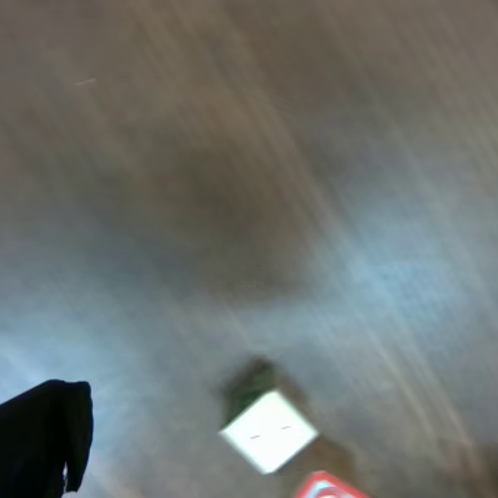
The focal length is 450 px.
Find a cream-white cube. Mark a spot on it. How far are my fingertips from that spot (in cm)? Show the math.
Where the fingertips would meet: at (291, 408), depth ≈ 9.5 cm
Cream-white cube: at (271, 430), depth ≈ 19.8 cm
Forward = object depth - fingertip depth = 19.8 - 9.5 = 10.3 cm
Right of the fingertips ≈ -1.0 cm
Down from the fingertips ≈ 4.6 cm
Total distance = √(forward² + right² + down²) = √(10.3² + (-1.0)² + 4.6²) = 11.3 cm
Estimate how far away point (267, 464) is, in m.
0.200
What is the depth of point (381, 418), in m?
0.235
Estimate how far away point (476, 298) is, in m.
0.231
